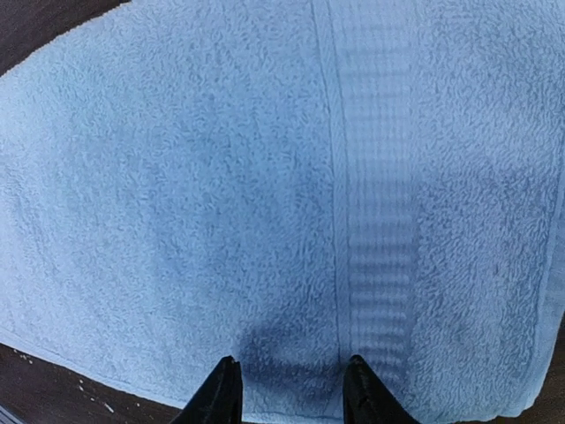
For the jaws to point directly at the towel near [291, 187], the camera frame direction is up.
